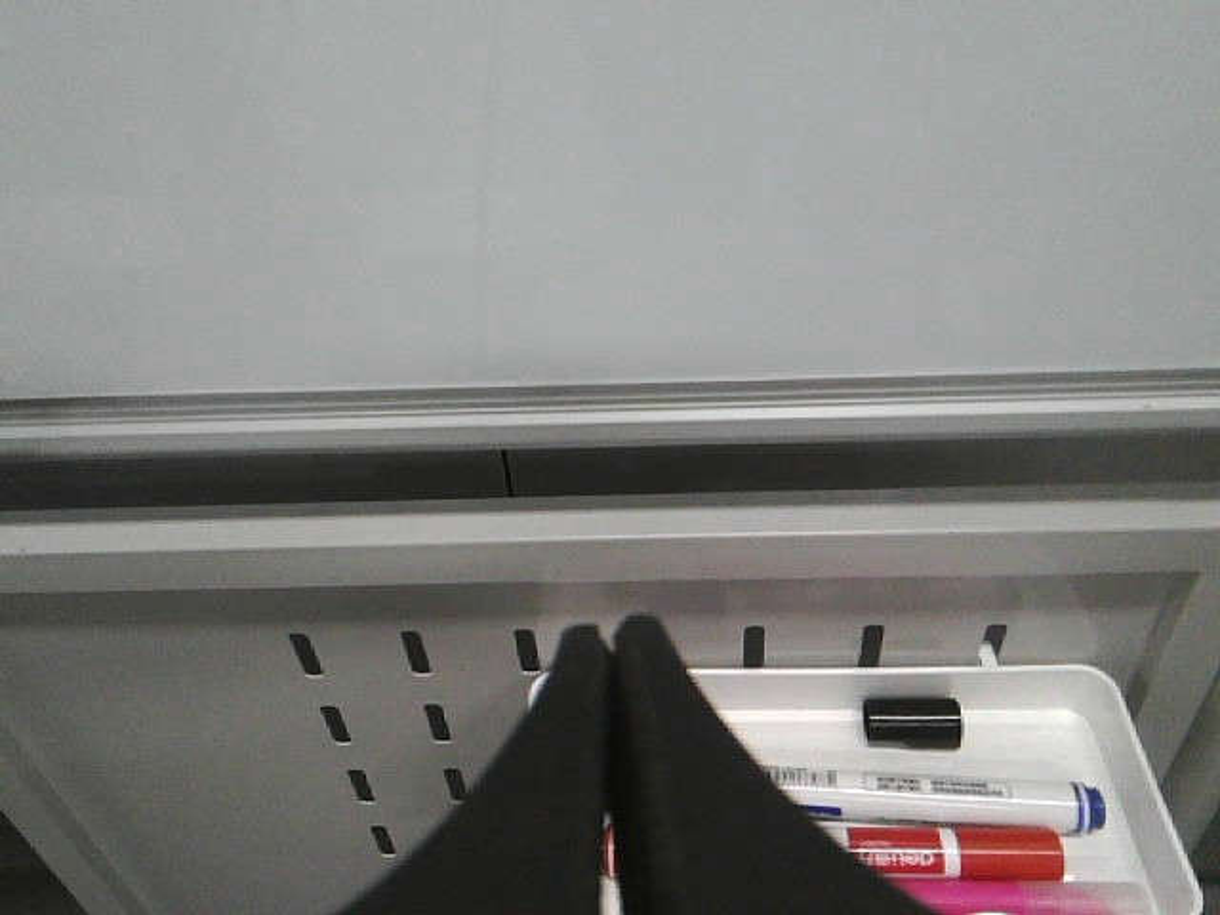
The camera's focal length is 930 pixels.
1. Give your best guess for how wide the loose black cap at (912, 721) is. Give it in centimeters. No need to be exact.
2 cm
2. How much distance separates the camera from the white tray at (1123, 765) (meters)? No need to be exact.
0.31 m
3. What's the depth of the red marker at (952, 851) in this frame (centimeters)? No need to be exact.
29 cm
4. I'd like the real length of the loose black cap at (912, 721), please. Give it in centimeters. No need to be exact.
3 cm
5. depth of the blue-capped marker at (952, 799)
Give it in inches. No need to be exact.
12 in
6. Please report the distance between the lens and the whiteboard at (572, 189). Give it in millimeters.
225 mm
